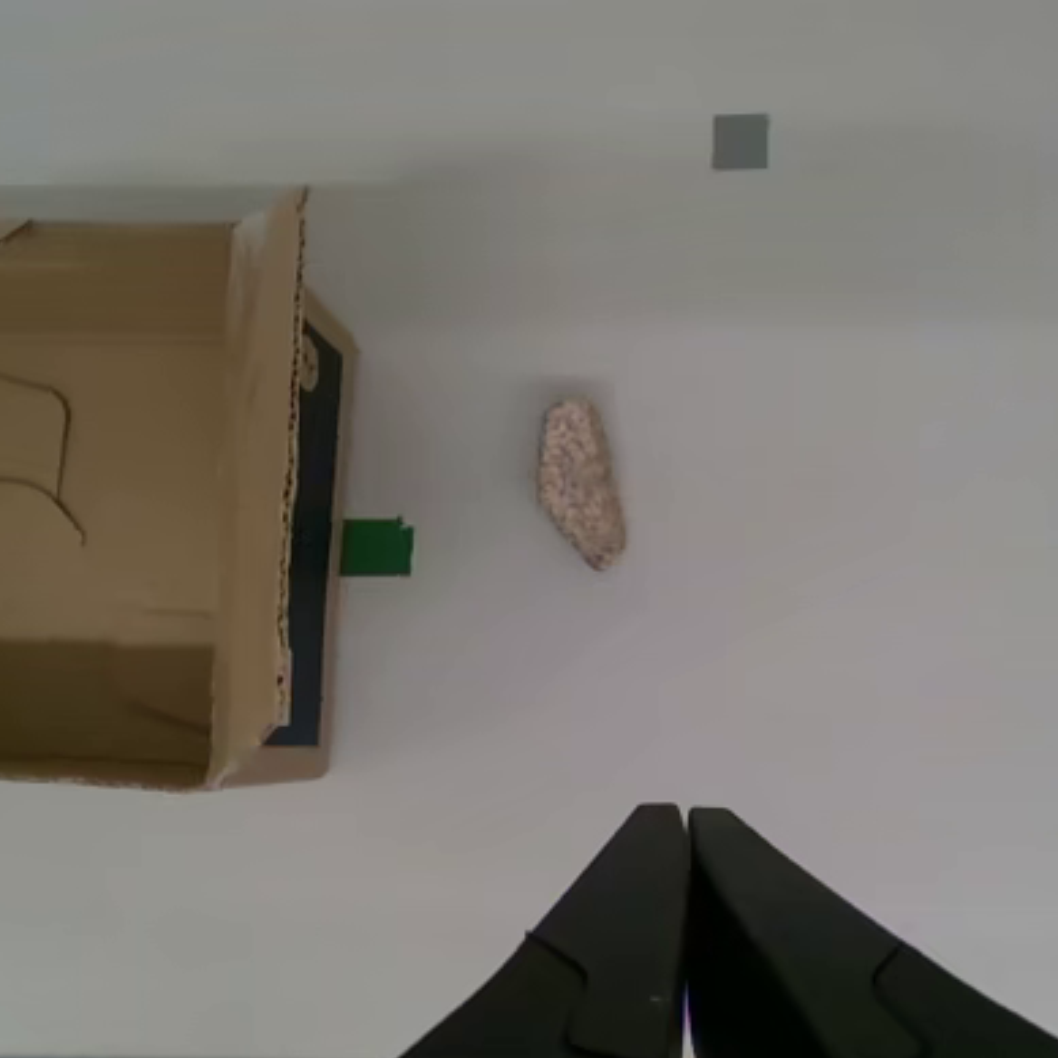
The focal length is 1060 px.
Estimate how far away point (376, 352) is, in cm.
46.1
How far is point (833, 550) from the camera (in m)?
0.432
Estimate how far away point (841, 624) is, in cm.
43.0
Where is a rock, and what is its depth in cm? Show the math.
Location: (580, 490)
Edges: (559, 404), (594, 567)
Apparent size = sqrt((594 - 559)**2 + (567 - 404)**2) = 167 px
Real size ~ 6.6 cm
Depth = focal length * real size / apparent size = 1060 * 6.6 / 167 = 41.9 cm
